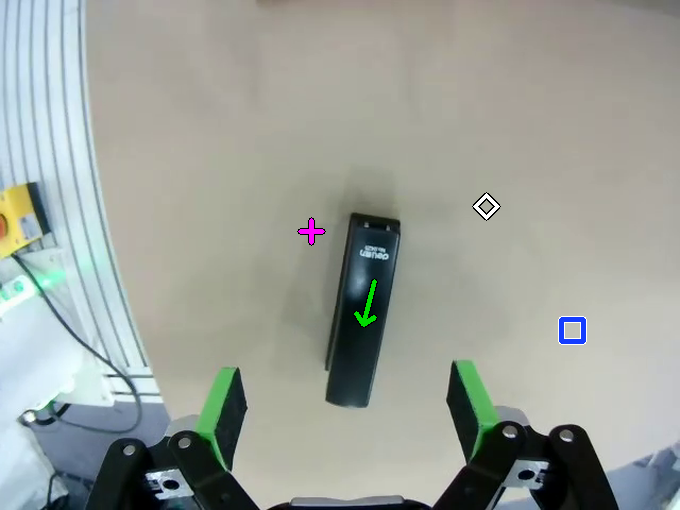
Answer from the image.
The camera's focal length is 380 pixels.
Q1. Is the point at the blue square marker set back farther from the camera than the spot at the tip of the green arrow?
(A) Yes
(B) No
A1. A

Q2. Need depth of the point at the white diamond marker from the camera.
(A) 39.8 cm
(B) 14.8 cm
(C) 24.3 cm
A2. C

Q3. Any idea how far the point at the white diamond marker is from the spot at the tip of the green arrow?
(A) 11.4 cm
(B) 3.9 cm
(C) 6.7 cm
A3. A

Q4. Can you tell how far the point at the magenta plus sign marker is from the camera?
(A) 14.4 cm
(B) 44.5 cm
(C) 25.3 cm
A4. C

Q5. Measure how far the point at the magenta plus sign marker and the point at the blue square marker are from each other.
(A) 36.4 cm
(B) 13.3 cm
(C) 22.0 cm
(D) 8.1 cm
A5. C

